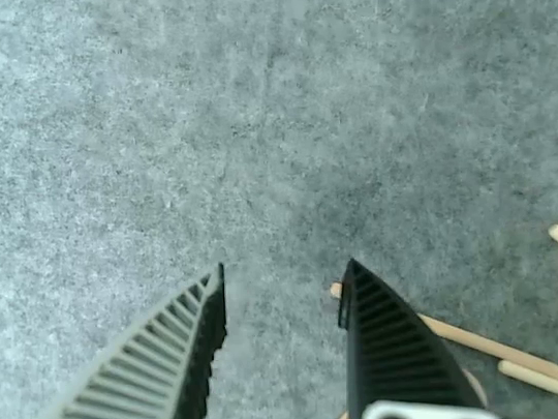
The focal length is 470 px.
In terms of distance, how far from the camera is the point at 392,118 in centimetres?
20.0

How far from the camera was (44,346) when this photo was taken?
0.666ft

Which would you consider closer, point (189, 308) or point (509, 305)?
point (189, 308)

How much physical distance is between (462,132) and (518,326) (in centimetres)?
8.4

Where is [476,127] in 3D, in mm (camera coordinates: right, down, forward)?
(83, -34, 198)

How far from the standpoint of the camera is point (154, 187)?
0.199 m

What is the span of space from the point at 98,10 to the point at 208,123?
0.071m

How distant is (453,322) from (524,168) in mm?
71

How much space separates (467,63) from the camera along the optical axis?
19.9 cm

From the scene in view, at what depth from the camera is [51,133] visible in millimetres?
203

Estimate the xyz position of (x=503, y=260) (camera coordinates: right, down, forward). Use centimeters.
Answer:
(9.4, 2.1, 19.6)

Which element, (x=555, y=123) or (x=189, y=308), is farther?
(x=555, y=123)

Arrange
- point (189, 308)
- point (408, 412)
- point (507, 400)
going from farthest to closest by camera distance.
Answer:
point (507, 400) > point (189, 308) > point (408, 412)

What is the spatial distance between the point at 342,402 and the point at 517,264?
9.3cm

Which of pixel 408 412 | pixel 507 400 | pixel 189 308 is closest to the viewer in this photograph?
pixel 408 412

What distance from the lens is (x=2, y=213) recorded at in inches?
8.00

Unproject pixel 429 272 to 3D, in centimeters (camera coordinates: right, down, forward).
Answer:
(6.4, 2.7, 19.7)

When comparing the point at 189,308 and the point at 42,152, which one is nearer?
the point at 189,308

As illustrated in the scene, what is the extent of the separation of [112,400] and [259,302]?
112 mm

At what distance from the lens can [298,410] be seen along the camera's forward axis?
0.631ft

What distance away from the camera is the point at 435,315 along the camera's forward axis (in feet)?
0.644

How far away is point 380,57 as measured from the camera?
0.201 meters

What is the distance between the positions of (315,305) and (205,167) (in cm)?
7.4
